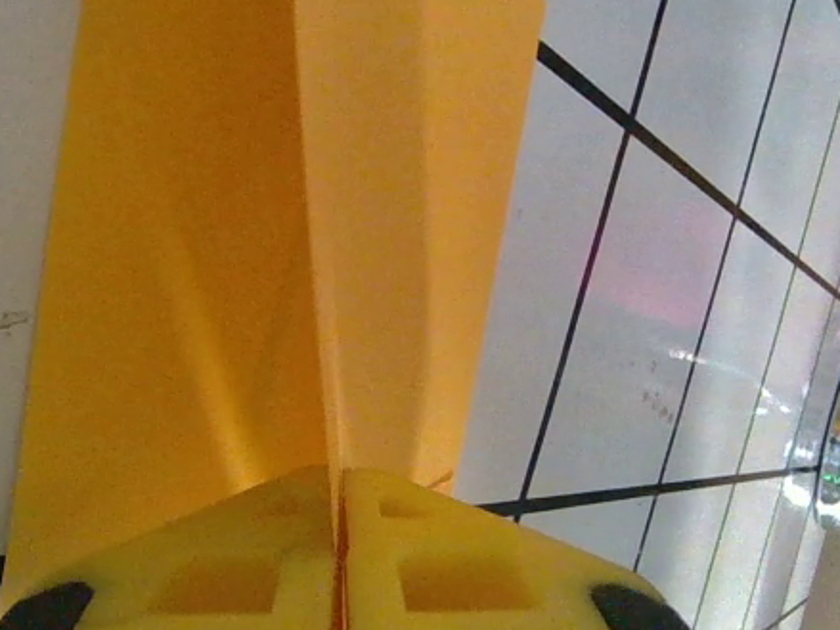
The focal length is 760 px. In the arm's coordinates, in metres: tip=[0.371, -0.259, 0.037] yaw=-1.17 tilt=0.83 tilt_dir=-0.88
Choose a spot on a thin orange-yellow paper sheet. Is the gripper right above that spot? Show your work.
Thin orange-yellow paper sheet: pixel (226, 313)
Where the gripper would land: (214, 431)
Offset right in the picture ≈ 0.003 m
Offset up in the picture ≈ 0.018 m
Picture right, in the arm's axes = (cos(yaw), sin(yaw)) = (cos(-1.17), sin(-1.17)) = (0.390, -0.921)
Picture up, in the arm's axes = (-sin(yaw), cos(yaw)) = (0.921, 0.390)
Move = offset right * picture right + offset up * picture up = 0.003 * (0.390, -0.921) + 0.018 * (0.921, 0.390) = (0.018, 0.004) m
New position = tip + move = (0.371, -0.259) + (0.018, 0.004) = (0.389, -0.255) m
Distance to move = sqrt(0.018^2 + 0.004^2) = 0.018 m
Lined up (within 0.02 m)? 0.018 < 0.02, so yes
